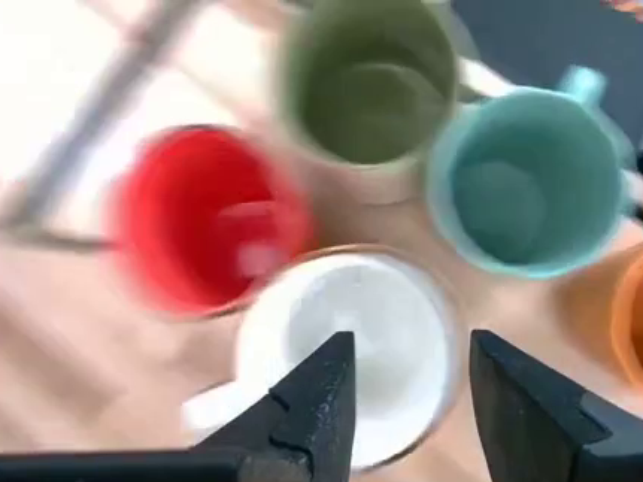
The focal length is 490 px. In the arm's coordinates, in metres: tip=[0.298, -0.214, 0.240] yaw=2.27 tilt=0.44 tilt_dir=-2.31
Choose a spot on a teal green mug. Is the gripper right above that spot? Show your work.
Teal green mug: at (528, 178)
Where the gripper would land: (409, 331)
Gap right in the image ≈ 0.076 m
Gap up in the image ≈ 0.090 m
Image right, in the arm's axes = (cos(yaw), sin(yaw)) = (cos(2.27), sin(2.27)) = (-0.644, 0.765)
Image up, in the arm's axes = (-sin(yaw), cos(yaw)) = (-0.765, -0.644)
Move = gap right × image right + gap up × image up = 0.076 × (-0.644, 0.765) + 0.090 × (-0.765, -0.644) = (-0.118, 0.000) m
New position = tip + move = (0.298, -0.214) + (-0.118, 0.000) = (0.180, -0.214) m
Distance to move = √((-0.118)² + 0.000²) = 0.118 m
Lined up (within 0.02 m)? 0.118 ≥ 0.02, so no
